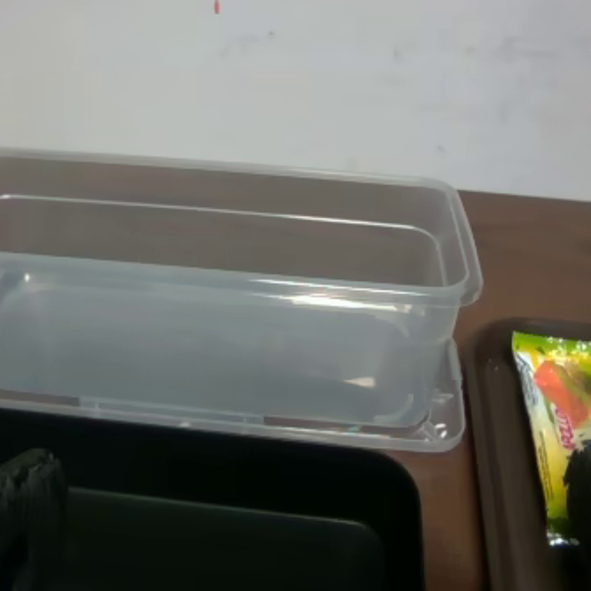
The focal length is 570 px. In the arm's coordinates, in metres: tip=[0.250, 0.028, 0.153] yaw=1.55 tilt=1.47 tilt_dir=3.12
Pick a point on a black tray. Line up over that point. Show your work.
Black tray: pixel (206, 510)
Spot straight below the gripper: below the image
Offset right in the image ≈ -0.041 m
Offset up in the image ≈ 0.107 m
Image right, in the arm's axes = (cos(yaw), sin(yaw)) = (cos(1.55), sin(1.55)) = (0.021, 1.000)
Image up, in the arm's axes = (-sin(yaw), cos(yaw)) = (-1.000, 0.021)
Move = offset right × image right + offset up × image up = -0.041 × (0.021, 1.000) + 0.107 × (-1.000, 0.021) = (-0.108, -0.039) m
Target = tip + move = (0.250, 0.028) + (-0.108, -0.039) = (0.142, -0.011) m
Distance to move = √((-0.108)² + (-0.039)²) = 0.115 m
Already lined up (within 0.02 m)? 0.115 ≥ 0.02, so no
